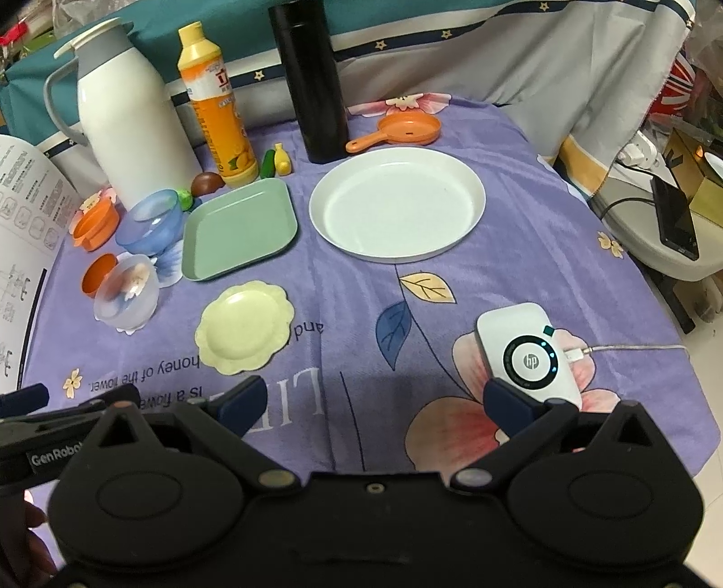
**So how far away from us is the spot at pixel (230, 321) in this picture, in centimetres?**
28.9 centimeters.

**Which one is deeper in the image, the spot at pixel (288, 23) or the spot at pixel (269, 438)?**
The spot at pixel (288, 23).

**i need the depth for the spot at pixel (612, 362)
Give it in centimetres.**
22.5 centimeters.

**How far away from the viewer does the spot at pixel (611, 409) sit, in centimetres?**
20.4 centimeters.

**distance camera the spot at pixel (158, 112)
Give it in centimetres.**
33.4 centimeters.

